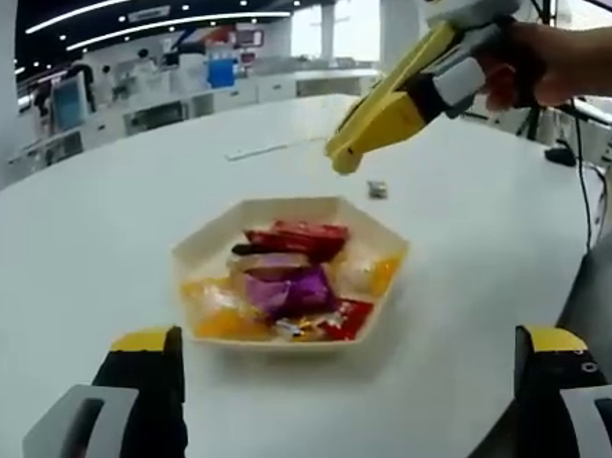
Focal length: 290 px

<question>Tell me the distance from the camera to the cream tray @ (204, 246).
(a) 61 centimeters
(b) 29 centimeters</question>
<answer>b</answer>
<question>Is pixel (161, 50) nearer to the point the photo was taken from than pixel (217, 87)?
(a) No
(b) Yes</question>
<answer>a</answer>
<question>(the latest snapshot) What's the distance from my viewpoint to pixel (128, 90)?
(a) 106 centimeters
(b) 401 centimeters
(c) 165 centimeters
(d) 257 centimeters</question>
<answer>b</answer>
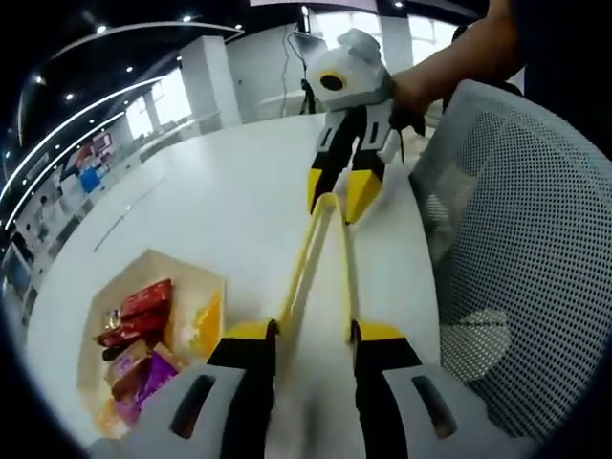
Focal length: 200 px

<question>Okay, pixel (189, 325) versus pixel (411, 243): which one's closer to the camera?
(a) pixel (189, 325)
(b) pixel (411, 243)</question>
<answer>a</answer>
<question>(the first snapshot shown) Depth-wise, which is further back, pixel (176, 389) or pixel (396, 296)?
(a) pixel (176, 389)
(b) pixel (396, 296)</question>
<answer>b</answer>
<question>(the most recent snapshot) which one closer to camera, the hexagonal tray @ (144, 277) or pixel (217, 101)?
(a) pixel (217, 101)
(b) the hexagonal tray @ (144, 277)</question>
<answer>b</answer>
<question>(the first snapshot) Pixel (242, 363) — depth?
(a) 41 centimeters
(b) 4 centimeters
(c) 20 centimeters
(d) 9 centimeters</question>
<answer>c</answer>
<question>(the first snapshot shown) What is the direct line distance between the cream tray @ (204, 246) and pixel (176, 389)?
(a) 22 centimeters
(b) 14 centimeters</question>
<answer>a</answer>
